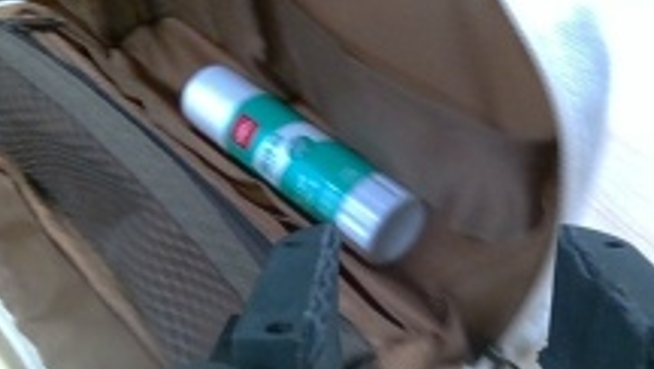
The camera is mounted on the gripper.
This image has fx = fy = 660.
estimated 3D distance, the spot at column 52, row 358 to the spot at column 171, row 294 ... 5.2 cm
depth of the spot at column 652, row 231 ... 20.2 cm
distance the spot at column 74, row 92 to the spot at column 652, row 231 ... 18.7 cm
